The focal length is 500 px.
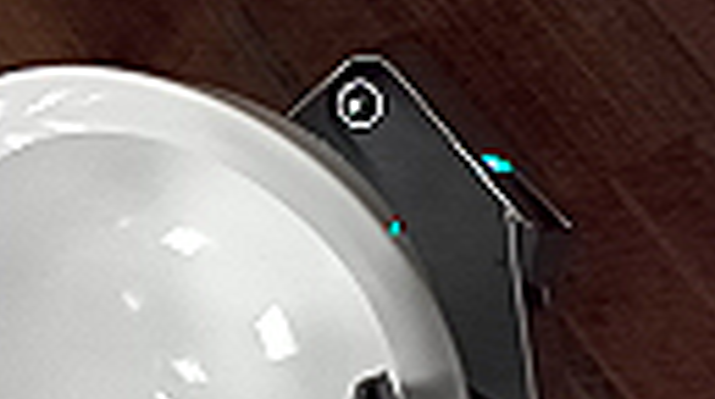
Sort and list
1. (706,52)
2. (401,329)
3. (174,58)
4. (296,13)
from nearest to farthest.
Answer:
(401,329), (706,52), (296,13), (174,58)

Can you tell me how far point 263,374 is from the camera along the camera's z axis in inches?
6.58

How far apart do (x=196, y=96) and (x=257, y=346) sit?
0.084m

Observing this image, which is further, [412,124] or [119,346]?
[412,124]

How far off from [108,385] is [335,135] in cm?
44.5

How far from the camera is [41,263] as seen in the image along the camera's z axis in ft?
0.522

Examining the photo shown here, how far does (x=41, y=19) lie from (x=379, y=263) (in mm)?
1266

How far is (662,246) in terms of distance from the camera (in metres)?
0.766

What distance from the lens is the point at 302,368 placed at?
16.4cm

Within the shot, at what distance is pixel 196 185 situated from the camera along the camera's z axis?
0.508ft

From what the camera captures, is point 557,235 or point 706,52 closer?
point 557,235

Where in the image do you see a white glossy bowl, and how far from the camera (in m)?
(124, 279), 0.165 m

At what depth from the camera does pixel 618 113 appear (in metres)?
0.738

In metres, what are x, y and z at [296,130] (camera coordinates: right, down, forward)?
(-0.017, -0.019, 0.137)

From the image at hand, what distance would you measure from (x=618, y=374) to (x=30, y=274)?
893mm

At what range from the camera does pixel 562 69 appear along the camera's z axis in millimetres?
746

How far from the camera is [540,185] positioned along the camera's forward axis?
80.0 centimetres

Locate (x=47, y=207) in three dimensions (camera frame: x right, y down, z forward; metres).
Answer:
(-0.097, 0.003, 0.153)
